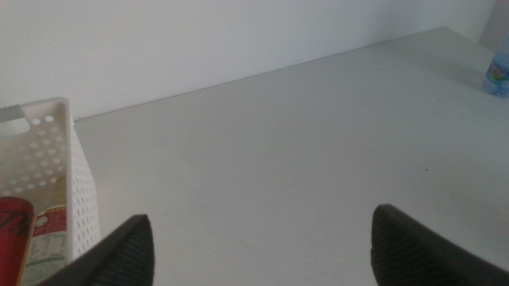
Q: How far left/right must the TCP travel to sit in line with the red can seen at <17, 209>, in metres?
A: Close to 0.284 metres left.
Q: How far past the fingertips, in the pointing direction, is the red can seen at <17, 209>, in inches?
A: 10.7 inches forward.
